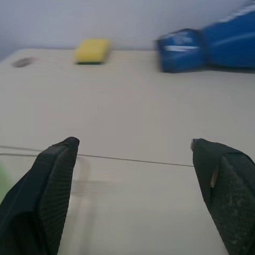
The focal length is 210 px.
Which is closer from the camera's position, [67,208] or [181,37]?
[67,208]

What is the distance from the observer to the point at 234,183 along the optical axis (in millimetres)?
67

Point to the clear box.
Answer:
(27,165)

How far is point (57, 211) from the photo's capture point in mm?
69

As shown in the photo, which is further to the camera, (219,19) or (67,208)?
(219,19)

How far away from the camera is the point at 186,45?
1.427ft

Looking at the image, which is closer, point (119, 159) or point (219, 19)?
point (119, 159)

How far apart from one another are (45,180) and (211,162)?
59 mm

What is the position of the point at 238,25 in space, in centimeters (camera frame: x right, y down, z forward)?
(21.5, -20.0, 41.6)

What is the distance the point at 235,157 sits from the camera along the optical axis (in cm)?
7.3

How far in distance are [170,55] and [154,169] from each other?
0.29 meters

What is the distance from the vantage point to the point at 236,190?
6.6cm

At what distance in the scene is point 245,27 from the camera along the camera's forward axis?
0.41m

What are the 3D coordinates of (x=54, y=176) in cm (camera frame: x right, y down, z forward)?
(-2.4, 1.6, 6.7)

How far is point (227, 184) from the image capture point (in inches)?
2.78

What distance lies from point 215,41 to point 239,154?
41.3cm

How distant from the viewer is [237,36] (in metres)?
0.41

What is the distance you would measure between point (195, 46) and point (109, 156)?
309 mm
